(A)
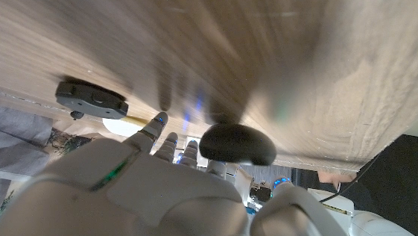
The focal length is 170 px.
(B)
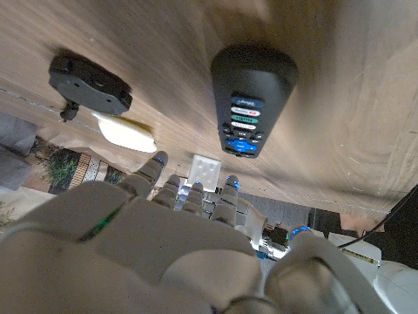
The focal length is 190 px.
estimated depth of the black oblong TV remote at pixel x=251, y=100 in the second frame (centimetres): 10.2
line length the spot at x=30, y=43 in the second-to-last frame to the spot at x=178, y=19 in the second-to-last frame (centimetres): 10.4
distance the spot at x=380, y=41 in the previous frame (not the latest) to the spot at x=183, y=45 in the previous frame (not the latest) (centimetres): 7.5
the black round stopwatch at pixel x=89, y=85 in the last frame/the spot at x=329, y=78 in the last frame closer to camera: spot at x=329, y=78 in the last frame
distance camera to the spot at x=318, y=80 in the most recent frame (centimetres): 11.0
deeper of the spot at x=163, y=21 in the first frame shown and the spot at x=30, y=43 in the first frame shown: spot at x=30, y=43 in the first frame shown
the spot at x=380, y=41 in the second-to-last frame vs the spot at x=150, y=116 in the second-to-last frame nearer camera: spot at x=380, y=41 in the second-to-last frame
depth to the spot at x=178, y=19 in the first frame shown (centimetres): 6.6
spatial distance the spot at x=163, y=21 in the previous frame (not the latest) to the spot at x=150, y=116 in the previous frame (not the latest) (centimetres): 18.1
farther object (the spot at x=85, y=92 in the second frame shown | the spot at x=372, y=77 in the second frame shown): spot at x=85, y=92 in the second frame shown
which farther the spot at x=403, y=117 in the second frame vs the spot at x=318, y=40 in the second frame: spot at x=403, y=117 in the second frame
